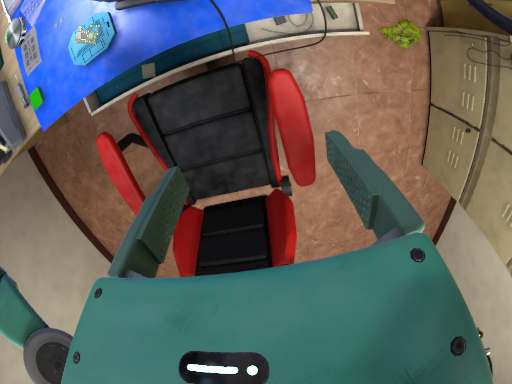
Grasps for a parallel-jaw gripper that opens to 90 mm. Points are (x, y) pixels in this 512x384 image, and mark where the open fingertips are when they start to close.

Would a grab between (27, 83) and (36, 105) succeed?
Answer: No

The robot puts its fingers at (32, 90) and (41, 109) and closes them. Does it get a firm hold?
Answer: Yes

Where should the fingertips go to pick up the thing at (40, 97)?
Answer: [[34, 85], [44, 109]]

